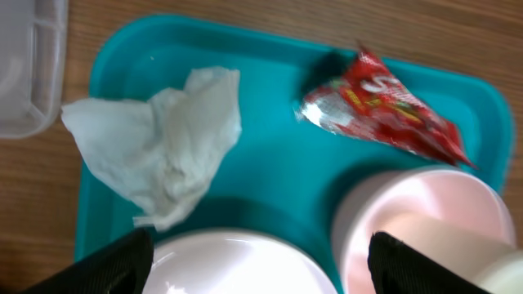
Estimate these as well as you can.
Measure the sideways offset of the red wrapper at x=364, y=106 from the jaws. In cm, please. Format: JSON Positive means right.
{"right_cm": 6.1}

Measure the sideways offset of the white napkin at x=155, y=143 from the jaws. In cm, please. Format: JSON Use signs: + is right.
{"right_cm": -6.1}

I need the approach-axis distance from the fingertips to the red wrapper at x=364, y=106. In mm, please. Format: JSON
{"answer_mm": 83}

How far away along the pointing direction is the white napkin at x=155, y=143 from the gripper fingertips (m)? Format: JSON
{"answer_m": 0.068}

